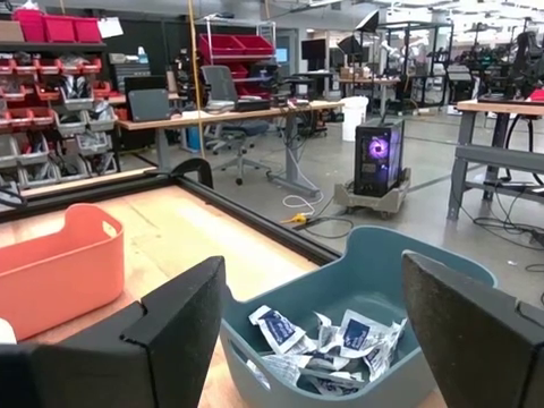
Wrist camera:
<question>delta depth the point at (15, 48) vs the point at (136, 181)? I need it in m. Leave out the unit.</question>
<answer>1.19</answer>
<question>Depth reading at the point at (205, 34)? I need it in m. Leave out the unit.</question>
<answer>4.77</answer>
<question>How far does the camera sit from the point at (57, 163)? I need it in m. Leave out the unit.</question>
<answer>2.24</answer>
<question>Distance of the point at (394, 86) relative to the point at (57, 163)? I need it in m. Leave out the unit.</question>
<answer>4.94</answer>
<question>In this picture, how far from the camera is the point at (394, 86)? I need it in m. Leave out the unit.</question>
<answer>5.64</answer>
<question>What is the depth value of the point at (332, 36)? I need it in m. Leave out the unit.</question>
<answer>5.60</answer>
<question>Is the separation between the point at (192, 189) and the camera under 1.6 metres? Answer yes or no.</question>
<answer>yes</answer>
<question>What distance separates the point at (136, 181) from the point at (205, 34)? I need it in m. Leave out the unit.</question>
<answer>4.57</answer>
